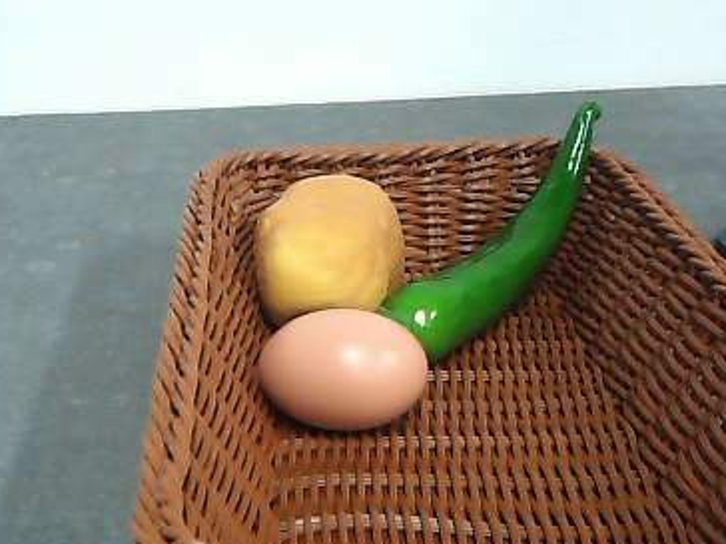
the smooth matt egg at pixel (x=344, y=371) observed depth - 30.7 centimeters
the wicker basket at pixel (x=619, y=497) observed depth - 30.0 centimeters
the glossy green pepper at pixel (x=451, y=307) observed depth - 35.4 centimeters
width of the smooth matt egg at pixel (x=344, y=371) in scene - 5.8 centimeters
